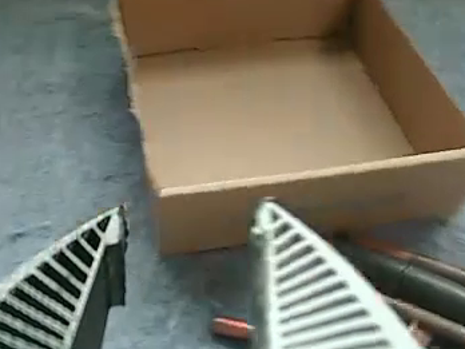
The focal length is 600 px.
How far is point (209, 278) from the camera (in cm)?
28.5
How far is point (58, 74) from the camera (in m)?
0.383
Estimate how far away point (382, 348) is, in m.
0.085
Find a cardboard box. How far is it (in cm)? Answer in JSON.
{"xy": [278, 84], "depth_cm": 37.0}
